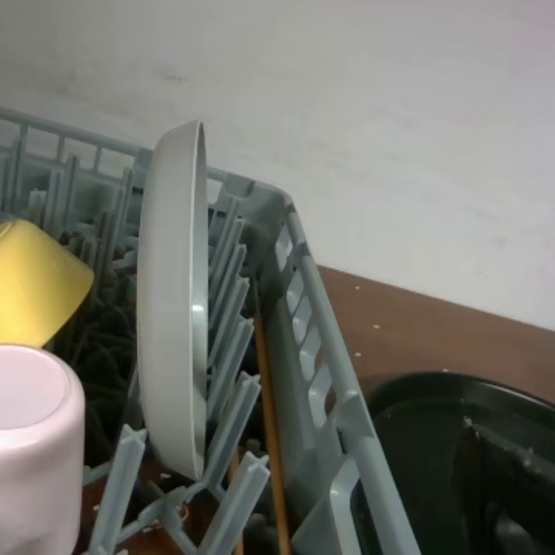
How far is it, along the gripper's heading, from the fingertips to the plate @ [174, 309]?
0.10 metres forward.
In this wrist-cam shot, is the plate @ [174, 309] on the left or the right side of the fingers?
Left!
